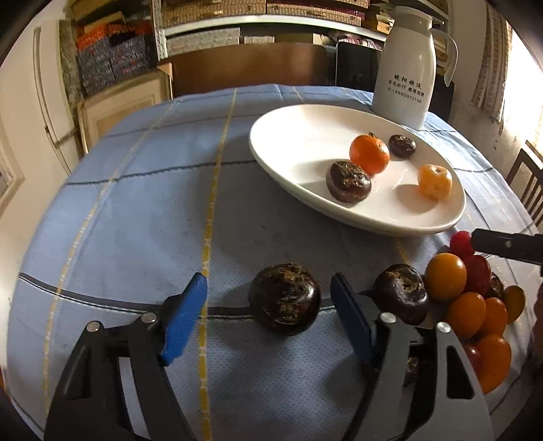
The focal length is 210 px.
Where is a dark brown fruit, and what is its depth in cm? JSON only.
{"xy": [283, 293], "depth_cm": 10.1}
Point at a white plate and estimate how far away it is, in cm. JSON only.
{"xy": [295, 143], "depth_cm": 23.8}
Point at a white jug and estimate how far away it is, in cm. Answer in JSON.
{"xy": [406, 74], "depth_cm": 26.9}
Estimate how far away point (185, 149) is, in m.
0.258
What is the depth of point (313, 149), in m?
0.235
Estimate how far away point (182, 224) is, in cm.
17.0
